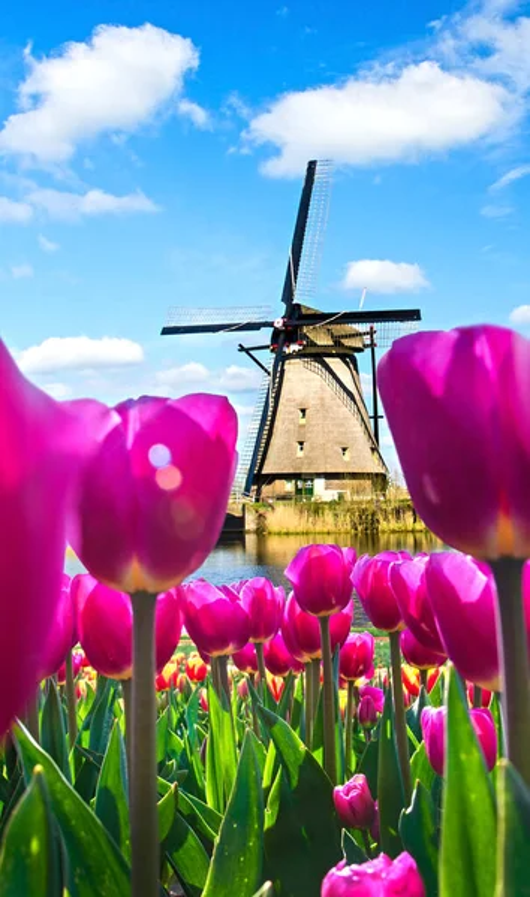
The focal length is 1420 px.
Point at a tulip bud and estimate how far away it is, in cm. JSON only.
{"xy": [375, 879], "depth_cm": 77.6}
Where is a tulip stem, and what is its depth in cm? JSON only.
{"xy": [400, 716], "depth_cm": 129.2}
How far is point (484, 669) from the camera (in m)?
0.961
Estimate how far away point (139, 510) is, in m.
0.861
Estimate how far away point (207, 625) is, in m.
1.442
